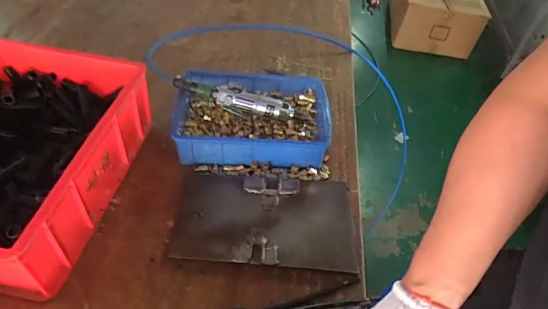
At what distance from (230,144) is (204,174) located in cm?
7.7

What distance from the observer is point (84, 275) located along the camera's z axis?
595mm

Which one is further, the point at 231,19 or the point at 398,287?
the point at 231,19

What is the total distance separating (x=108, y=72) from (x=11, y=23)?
0.648 metres

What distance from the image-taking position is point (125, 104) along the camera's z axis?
0.684 meters

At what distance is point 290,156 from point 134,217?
0.981ft

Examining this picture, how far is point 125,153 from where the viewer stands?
2.407 feet

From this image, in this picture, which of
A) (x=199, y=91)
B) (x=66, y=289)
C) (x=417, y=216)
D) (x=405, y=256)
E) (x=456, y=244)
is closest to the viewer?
(x=456, y=244)

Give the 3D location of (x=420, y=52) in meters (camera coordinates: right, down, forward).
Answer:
(0.974, -0.680, 2.620)

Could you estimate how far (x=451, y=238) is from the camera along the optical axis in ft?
1.293

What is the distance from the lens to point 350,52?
1.070m

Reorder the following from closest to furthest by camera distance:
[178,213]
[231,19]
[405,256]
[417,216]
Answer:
[178,213] < [231,19] < [405,256] < [417,216]

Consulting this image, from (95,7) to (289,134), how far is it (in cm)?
82.4

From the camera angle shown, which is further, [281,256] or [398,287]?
[281,256]

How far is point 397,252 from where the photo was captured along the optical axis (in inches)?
60.67

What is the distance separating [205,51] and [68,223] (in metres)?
0.640

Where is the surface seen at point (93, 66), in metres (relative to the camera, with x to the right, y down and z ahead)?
(-0.343, -0.167, 0.750)

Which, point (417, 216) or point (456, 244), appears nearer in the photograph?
point (456, 244)

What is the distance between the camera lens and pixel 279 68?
103.3cm

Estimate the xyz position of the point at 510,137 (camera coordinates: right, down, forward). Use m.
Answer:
(0.229, -0.017, 0.384)

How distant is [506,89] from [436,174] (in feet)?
5.338

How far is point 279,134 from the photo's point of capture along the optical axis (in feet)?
2.604

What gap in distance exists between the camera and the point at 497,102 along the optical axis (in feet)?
1.341
